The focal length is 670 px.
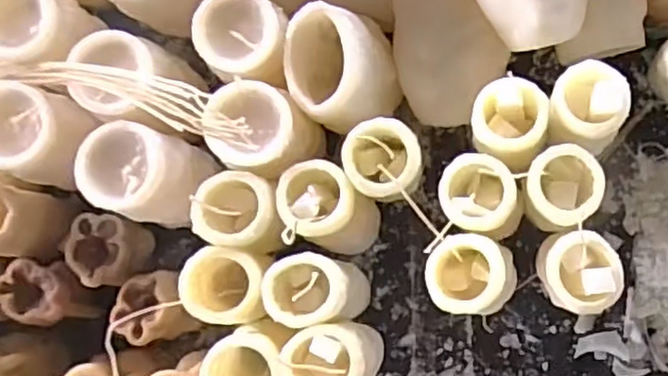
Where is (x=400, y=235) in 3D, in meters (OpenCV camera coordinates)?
(0.056, 0.039, 0.546)

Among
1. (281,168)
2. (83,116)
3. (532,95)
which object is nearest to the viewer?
(532,95)

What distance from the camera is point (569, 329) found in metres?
0.498

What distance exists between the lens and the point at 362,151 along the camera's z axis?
1.499ft

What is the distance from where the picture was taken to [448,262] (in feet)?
1.458

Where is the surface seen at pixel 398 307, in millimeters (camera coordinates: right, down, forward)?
(53, 96, 538)

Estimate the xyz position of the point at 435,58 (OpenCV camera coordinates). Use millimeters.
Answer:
(77, -98, 500)

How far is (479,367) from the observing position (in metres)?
0.514

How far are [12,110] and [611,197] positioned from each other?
0.435 metres

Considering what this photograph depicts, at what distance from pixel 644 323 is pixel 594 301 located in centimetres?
11.3

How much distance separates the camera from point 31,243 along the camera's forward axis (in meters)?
0.549

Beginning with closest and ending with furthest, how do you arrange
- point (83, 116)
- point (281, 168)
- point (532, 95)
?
point (532, 95) < point (281, 168) < point (83, 116)

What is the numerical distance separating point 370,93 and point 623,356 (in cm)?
27.6

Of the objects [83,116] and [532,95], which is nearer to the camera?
[532,95]

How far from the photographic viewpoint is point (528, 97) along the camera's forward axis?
43.0 cm

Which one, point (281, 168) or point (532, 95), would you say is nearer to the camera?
point (532, 95)

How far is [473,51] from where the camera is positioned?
49.2 cm

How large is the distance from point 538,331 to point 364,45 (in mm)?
255

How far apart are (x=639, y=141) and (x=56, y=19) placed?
43.7 centimetres

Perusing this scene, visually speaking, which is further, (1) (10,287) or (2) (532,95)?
(1) (10,287)

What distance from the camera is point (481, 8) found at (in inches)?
18.86

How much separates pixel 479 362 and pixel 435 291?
0.395 ft

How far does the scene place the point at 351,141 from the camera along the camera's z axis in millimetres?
454
